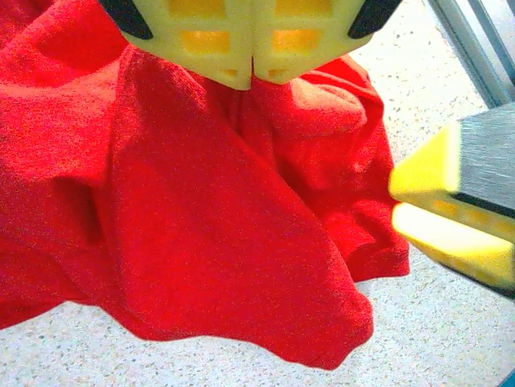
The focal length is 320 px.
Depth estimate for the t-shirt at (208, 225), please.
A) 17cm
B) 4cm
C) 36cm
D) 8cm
A
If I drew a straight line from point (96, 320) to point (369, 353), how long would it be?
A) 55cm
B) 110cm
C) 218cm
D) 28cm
D
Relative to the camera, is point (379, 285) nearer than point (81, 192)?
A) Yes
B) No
B
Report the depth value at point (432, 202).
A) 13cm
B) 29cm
A
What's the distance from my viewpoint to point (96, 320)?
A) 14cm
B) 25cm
B
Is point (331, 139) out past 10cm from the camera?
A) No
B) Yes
B
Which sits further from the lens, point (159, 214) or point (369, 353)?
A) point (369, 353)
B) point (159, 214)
A
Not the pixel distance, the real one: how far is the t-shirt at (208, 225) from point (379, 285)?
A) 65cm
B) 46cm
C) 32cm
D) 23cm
D
